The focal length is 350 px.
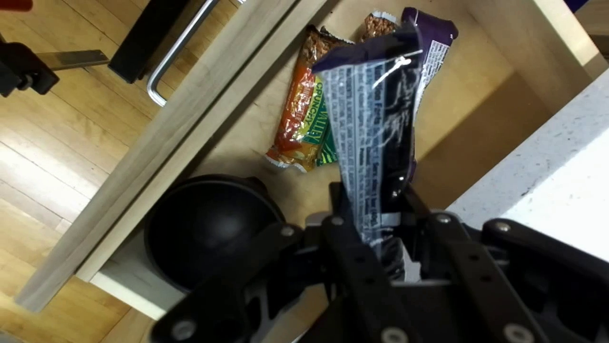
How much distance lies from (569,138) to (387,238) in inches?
4.67

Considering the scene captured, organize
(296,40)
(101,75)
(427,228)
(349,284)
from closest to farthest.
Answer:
(349,284)
(427,228)
(296,40)
(101,75)

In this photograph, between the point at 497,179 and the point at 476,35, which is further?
the point at 476,35

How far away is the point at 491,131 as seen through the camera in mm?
331

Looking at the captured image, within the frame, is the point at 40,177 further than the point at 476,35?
Yes

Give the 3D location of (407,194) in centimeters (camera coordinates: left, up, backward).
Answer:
(-4.2, -1.2, -14.9)

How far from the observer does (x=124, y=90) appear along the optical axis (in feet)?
3.266

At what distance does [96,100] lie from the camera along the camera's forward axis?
3.298 ft

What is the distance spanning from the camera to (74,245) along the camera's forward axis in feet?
0.783

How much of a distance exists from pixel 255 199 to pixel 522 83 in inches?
10.41

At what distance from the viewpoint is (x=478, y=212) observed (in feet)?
0.667

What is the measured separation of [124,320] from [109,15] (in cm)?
92.5

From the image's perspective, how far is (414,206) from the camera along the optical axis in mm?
139

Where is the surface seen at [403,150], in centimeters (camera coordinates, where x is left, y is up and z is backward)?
(-3.9, 0.7, -14.1)

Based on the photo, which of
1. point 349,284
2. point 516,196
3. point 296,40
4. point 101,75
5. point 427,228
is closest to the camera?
point 349,284

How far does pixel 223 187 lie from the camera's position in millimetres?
311

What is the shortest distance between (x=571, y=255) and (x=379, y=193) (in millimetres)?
68

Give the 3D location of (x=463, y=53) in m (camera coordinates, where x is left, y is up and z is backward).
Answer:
(-0.137, 0.100, -0.306)

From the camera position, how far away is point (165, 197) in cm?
27.5

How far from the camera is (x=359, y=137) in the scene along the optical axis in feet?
0.455

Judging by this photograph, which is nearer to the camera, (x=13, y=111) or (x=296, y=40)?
(x=296, y=40)

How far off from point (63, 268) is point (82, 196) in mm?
1029

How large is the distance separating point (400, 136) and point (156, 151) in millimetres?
153
